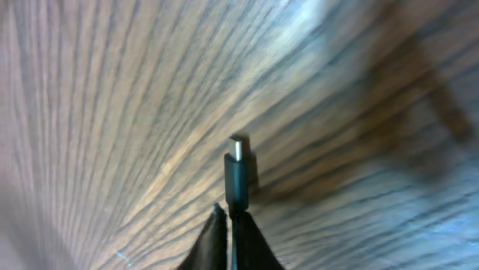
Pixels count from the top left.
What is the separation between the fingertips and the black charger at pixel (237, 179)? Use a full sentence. Measured at the fingertips, my distance to the black charger at pixel (237, 179) is 0.7 inches.
